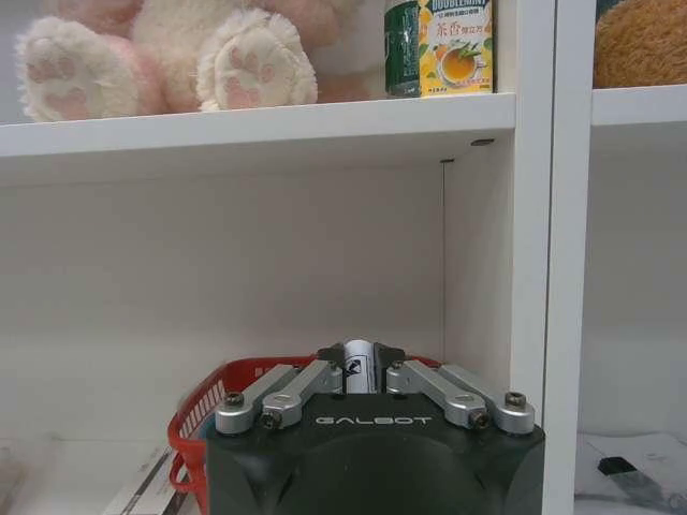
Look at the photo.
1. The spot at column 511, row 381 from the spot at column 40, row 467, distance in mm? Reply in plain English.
536 millimetres or so.
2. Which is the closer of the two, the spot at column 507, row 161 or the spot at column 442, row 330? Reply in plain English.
Looks like the spot at column 507, row 161.
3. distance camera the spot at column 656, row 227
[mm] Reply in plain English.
Estimated at 438 millimetres.
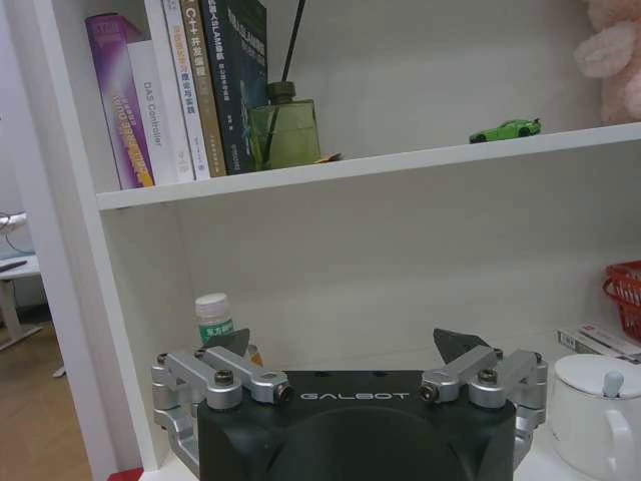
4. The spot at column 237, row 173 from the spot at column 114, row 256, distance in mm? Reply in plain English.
171 millimetres or so.
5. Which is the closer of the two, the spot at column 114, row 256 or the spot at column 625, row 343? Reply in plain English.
Looks like the spot at column 114, row 256.
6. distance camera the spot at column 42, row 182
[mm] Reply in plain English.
Estimated at 661 millimetres.
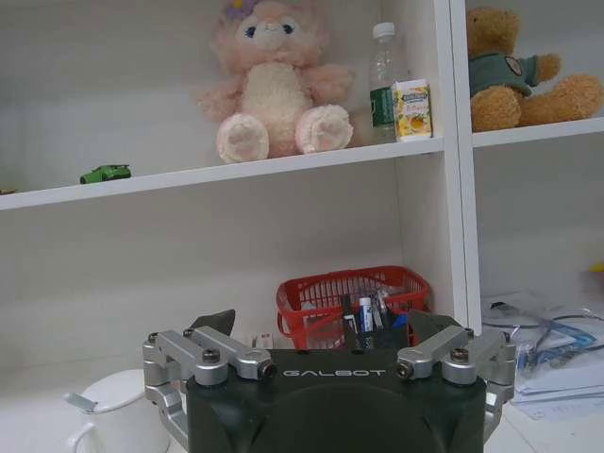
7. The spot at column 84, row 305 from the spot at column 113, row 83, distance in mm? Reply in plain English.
437 millimetres or so.
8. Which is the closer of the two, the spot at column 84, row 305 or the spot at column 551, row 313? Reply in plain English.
Looks like the spot at column 551, row 313.
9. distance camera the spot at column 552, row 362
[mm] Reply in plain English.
Estimated at 518 millimetres.
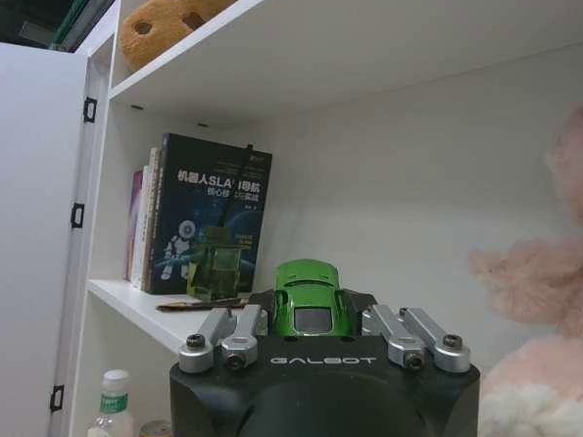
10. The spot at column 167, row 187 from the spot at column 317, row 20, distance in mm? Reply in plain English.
364 millimetres or so.
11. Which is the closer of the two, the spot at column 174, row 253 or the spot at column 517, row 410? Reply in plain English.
Looks like the spot at column 517, row 410.
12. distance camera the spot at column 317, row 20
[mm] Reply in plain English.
Estimated at 359 millimetres.
